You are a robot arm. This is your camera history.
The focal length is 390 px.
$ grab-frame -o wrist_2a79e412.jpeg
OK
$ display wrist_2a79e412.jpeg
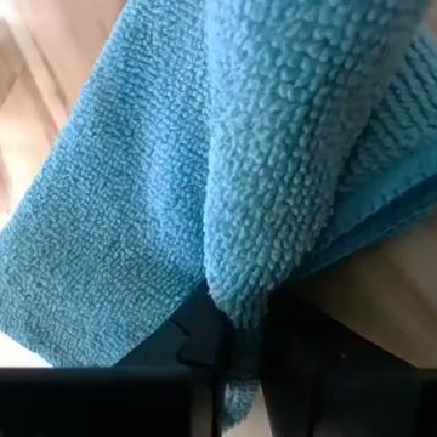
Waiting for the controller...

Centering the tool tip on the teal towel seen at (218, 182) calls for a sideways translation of 8 millimeters to the left.
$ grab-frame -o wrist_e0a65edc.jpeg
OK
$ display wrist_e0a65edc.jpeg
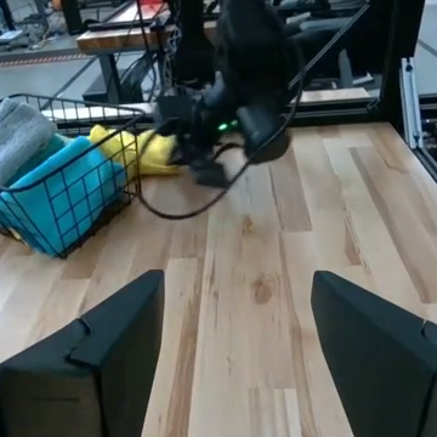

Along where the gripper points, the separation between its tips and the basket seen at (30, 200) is 337 millimeters.
